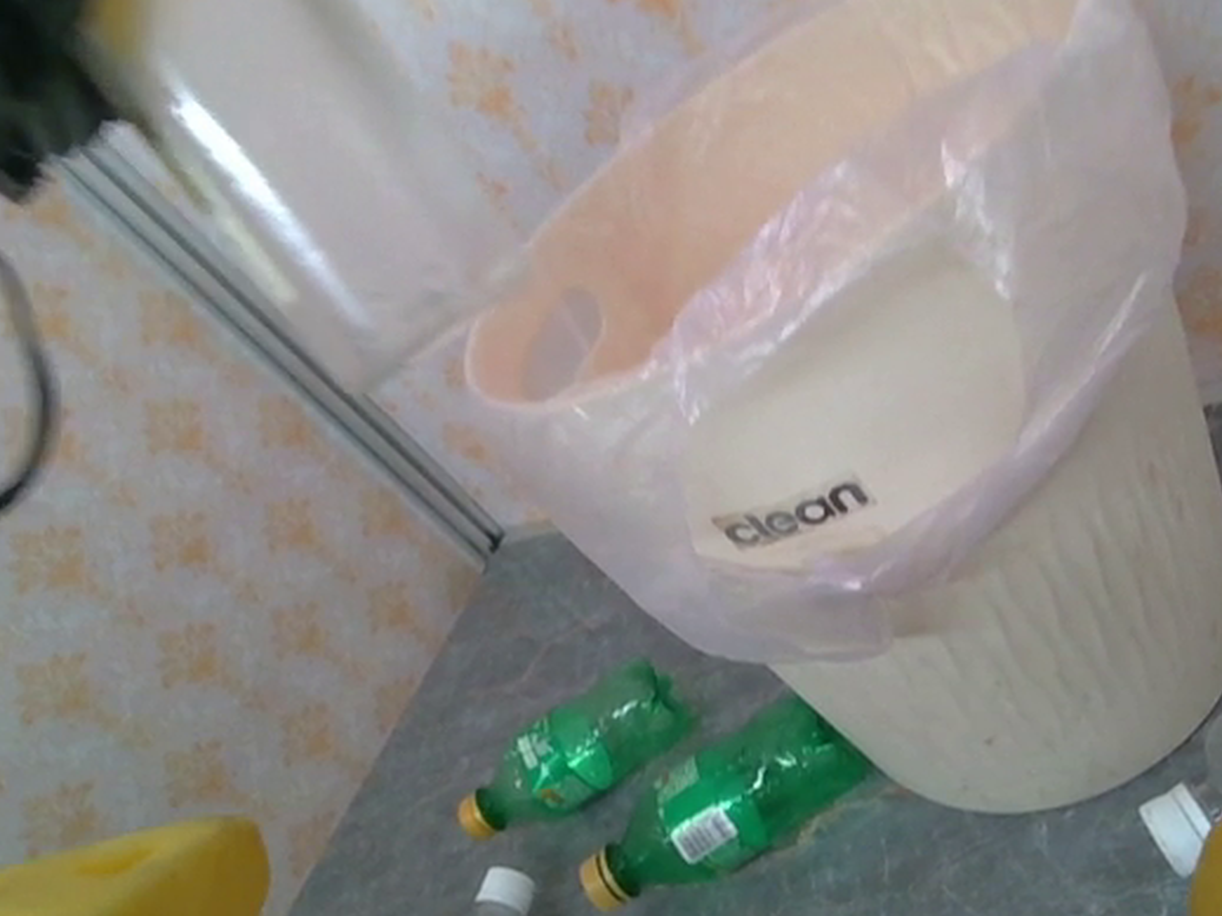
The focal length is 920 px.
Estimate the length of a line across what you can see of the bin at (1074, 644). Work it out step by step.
True size ~ 35.9 cm
Opposite edges: (785, 30), (900, 782)
Apparent size = sqrt((900 - 785)**2 + (782 - 30)**2) = 761 px
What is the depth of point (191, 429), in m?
0.770
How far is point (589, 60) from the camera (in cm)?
54.9
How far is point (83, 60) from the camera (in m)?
0.196
